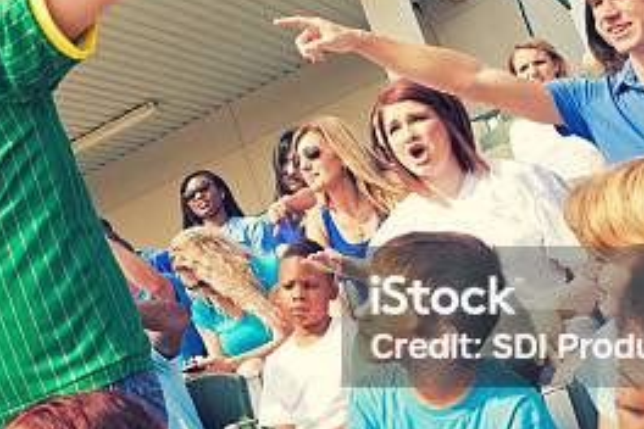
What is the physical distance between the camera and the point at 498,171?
97.8 inches

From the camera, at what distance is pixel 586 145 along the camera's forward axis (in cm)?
286

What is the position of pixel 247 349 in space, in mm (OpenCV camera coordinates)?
(-320, 568, 4013)

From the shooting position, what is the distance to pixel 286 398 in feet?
9.84

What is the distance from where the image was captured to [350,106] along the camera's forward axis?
1103 centimetres

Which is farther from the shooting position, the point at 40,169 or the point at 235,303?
the point at 235,303

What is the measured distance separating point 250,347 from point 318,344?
3.57ft

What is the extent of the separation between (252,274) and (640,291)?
2.73 m

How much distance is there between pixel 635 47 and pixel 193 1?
692 cm

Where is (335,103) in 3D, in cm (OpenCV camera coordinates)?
(14, -131, 1113)

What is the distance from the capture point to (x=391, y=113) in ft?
8.29

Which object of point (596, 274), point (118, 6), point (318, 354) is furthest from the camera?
point (118, 6)

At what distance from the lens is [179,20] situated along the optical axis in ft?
29.7

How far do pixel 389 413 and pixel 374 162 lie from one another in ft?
6.27

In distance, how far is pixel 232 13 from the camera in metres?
9.35

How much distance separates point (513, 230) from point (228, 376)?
177 centimetres

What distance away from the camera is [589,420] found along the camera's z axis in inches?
71.4

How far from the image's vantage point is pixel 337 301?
292 centimetres

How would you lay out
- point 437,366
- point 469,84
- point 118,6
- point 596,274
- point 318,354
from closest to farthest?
point 596,274 < point 437,366 < point 469,84 < point 318,354 < point 118,6

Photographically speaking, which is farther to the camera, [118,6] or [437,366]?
[118,6]

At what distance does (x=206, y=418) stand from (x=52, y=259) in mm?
2067

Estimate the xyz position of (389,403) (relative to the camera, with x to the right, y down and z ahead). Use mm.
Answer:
(123, 359, 1861)

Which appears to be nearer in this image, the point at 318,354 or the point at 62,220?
the point at 62,220
